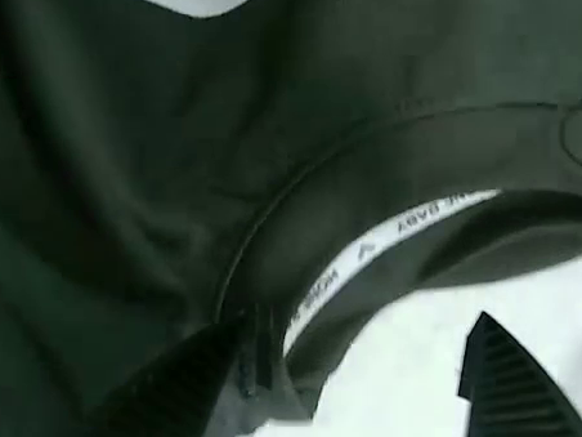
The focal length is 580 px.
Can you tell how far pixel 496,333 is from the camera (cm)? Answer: 11.7
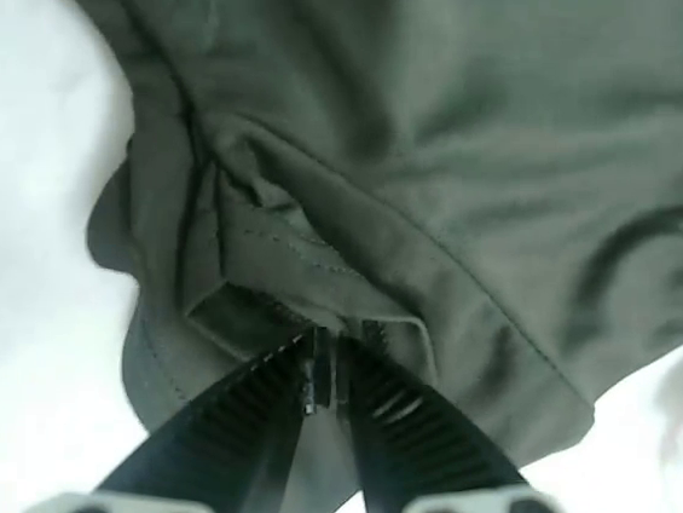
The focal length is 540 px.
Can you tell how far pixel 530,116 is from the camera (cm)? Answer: 14.7
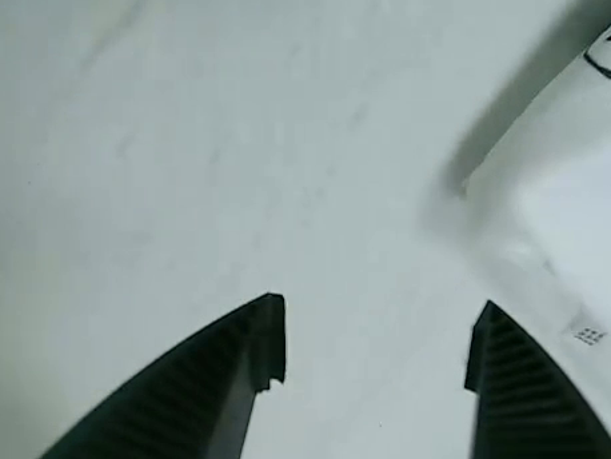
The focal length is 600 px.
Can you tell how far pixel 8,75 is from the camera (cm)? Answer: 23.1
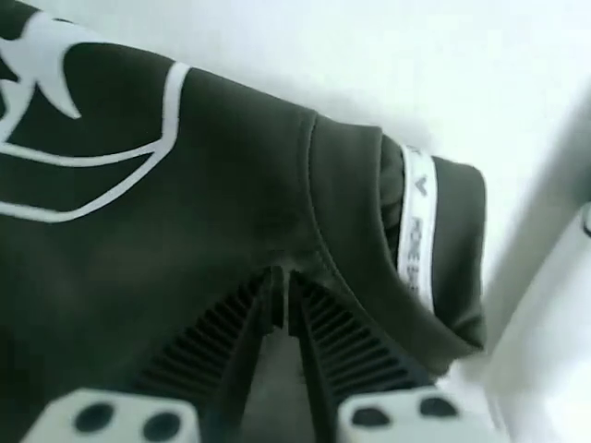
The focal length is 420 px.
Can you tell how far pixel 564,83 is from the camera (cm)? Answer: 14.8
